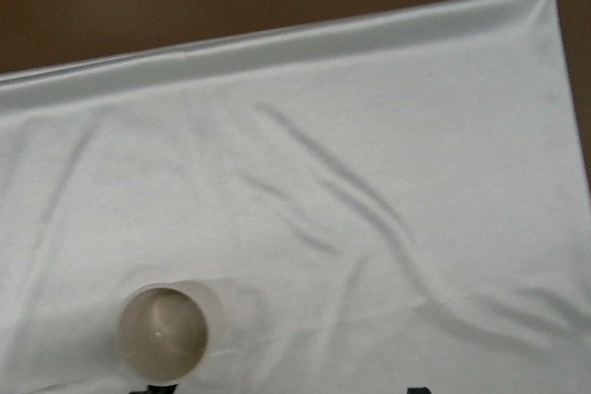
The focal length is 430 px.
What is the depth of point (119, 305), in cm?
48.6
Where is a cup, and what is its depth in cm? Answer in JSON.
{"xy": [172, 323], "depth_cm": 46.8}
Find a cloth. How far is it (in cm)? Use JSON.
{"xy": [370, 178], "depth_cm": 48.1}
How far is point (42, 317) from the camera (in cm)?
48.9
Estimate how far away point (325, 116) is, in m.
0.482
